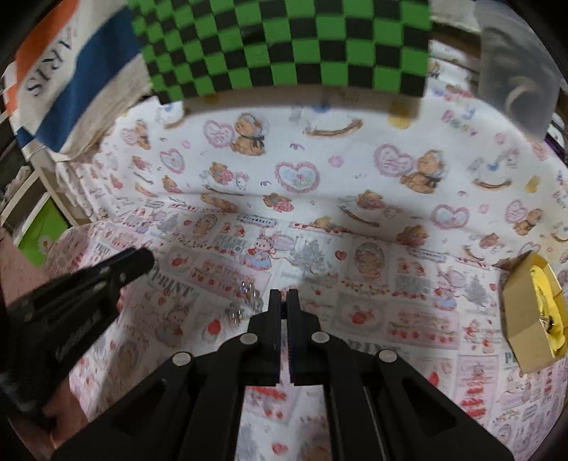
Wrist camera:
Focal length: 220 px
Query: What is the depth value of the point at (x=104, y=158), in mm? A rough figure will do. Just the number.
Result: 222
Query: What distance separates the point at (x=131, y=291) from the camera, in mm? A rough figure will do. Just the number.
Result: 177
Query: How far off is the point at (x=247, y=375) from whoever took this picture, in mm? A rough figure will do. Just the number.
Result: 66
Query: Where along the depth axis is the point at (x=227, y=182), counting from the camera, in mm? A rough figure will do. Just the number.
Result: 192
